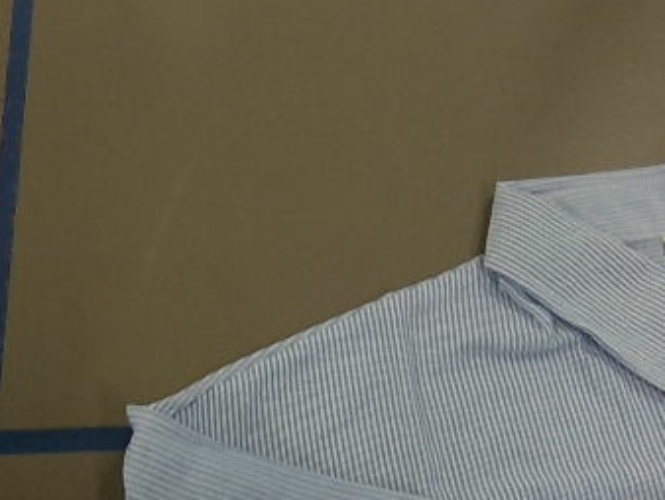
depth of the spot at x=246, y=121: 0.429 meters
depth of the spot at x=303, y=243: 0.402 meters
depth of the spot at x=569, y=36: 0.459 meters
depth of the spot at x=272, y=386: 0.365 meters
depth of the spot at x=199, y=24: 0.453 meters
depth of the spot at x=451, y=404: 0.364 meters
